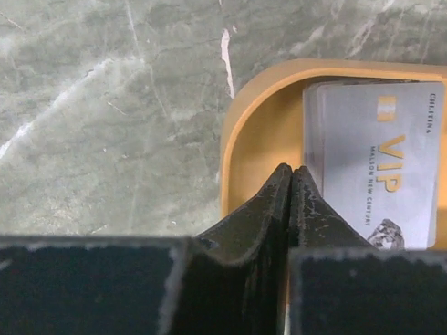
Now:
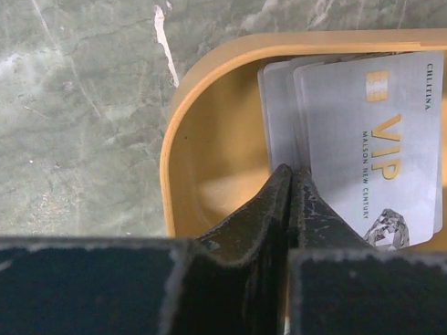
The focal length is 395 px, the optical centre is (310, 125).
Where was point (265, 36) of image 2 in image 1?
[313, 60]
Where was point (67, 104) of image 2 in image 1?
[141, 103]
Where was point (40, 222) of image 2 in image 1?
[102, 203]
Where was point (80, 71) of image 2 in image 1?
[156, 77]
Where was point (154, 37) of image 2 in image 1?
[219, 55]
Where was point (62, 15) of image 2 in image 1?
[150, 30]
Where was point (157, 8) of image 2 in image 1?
[224, 31]
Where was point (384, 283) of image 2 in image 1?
on the gripper
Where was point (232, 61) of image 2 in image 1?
[291, 77]
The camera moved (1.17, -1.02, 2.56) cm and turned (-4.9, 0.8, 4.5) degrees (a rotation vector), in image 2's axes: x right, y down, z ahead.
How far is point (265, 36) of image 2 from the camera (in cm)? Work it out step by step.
Same point in image 1: (313, 60)
Lens distortion: small
Corrected for the turn = (313, 60) rotated by (4.9, -0.8, -4.5) degrees = (301, 25)
Disparity in x = 301 - 265 = 36 px
Pixels from centre = 301 - 310 = -9 px
Depth = (focal length * move right - pixels from centre * move ahead) / disparity = (395 * 1.17 - (-9) * 2.56) / 36 = (462.15 - (-23.04)) / 36 = 485.19 / 36 = 13.5 cm
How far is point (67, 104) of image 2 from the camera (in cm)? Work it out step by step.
Same point in image 1: (141, 103)
Lens distortion: small
Corrected for the turn = (141, 103) rotated by (4.9, -0.8, -4.5) degrees = (131, 82)
Disparity in x = 131 - 67 = 64 px
Pixels from centre = 131 - 310 = -179 px
Depth = (focal length * move right - pixels from centre * move ahead) / disparity = (395 * 1.17 - (-179) * 2.56) / 64 = (462.15 - (-458.24)) / 64 = 920.39 / 64 = 14.4 cm
